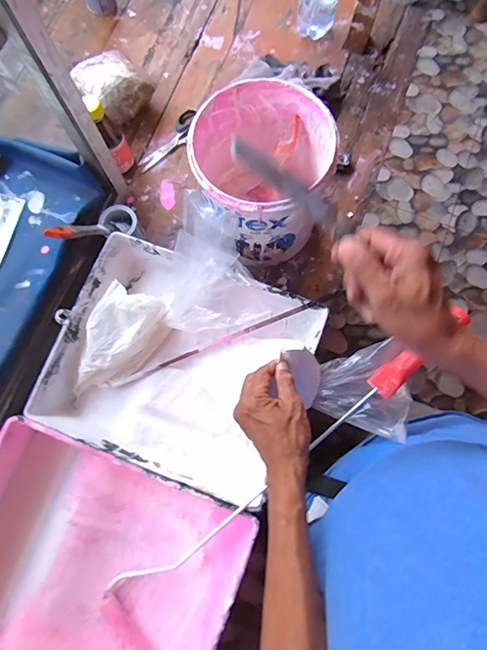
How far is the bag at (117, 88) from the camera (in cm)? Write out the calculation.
Edge pixels: (82, 60), (142, 108)
Actual size ≈ 13.2 cm
Apparent size = √((142 - 82)² + (108 - 60)²) = 77 px
Focal length ≈ 390 px
Depth = focal length · actual size / apparent size = 390 · 13.2 / 77 = 66.9 cm
